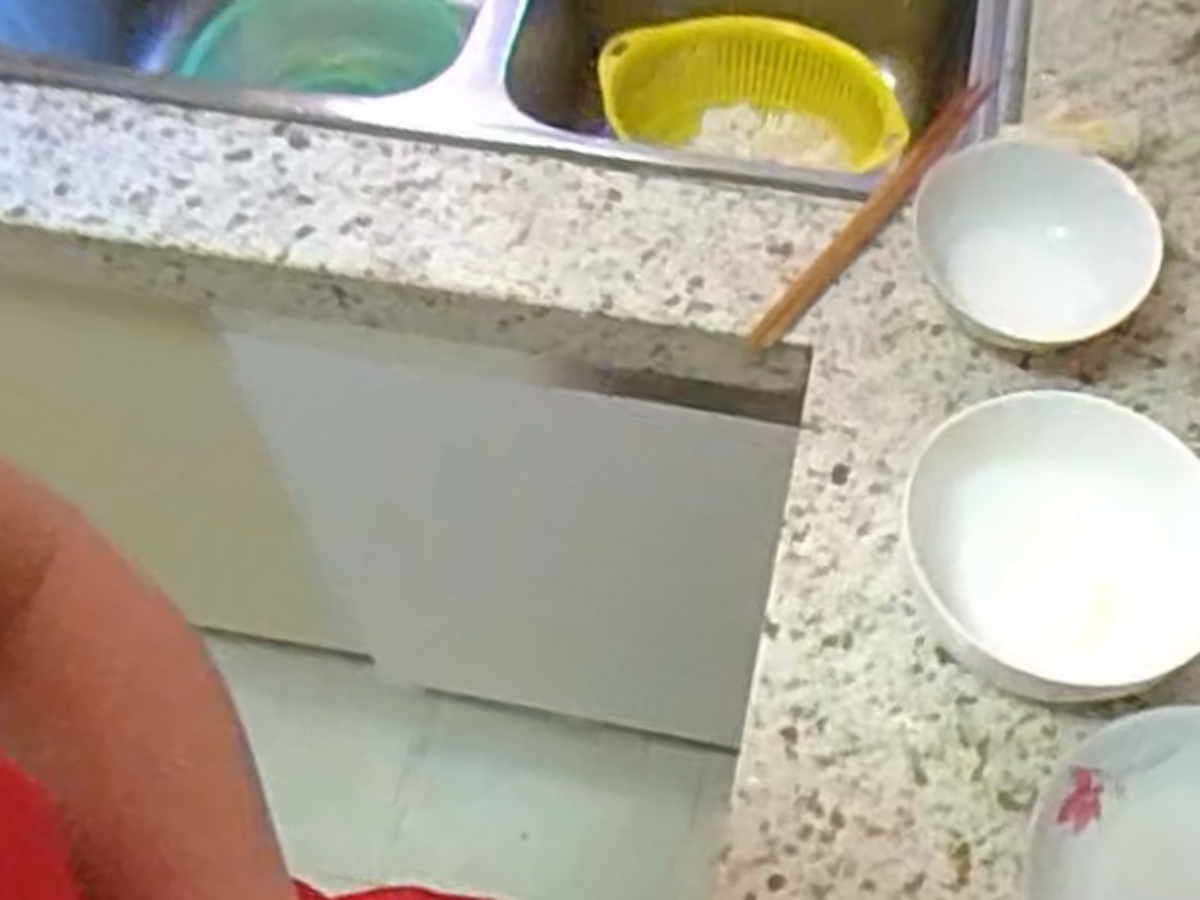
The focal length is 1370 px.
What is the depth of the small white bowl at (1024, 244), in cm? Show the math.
Endpoints: (915, 241), (1164, 241)
Real span: about 14.0 cm
Span in the image = 1164 - 915 = 249 px
Depth = focal length * real span / span in the image = 1370 * 14.0 / 249 = 77.0 cm
